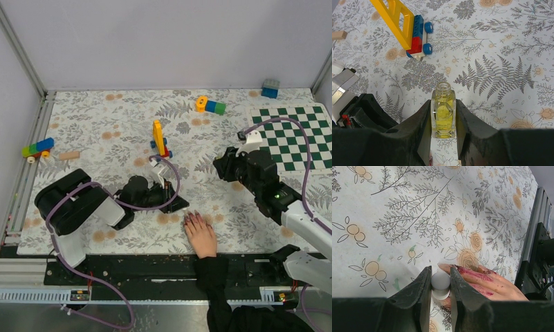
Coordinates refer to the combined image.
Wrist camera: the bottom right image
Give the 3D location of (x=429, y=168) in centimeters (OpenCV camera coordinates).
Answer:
(-1.8, -10.8, 22.1)

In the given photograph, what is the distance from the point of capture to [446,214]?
22.1 cm

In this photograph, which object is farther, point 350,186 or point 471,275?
point 471,275

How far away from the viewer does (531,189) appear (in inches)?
19.66

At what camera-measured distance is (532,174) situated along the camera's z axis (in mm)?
573

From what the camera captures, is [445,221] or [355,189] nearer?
[355,189]

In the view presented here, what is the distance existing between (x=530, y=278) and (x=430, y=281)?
0.959 feet

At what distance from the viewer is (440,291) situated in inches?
4.82

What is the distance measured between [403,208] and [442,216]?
0.179ft

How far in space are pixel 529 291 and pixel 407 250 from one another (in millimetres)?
266

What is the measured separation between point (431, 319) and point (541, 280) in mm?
282

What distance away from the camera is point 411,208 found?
18.5 cm

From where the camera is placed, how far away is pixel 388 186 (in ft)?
0.565

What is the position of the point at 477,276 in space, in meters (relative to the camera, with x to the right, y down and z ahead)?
(0.040, 0.033, 0.194)

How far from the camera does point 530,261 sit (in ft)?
1.154

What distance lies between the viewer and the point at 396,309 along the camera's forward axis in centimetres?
4.1

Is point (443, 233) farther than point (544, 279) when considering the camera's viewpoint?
No
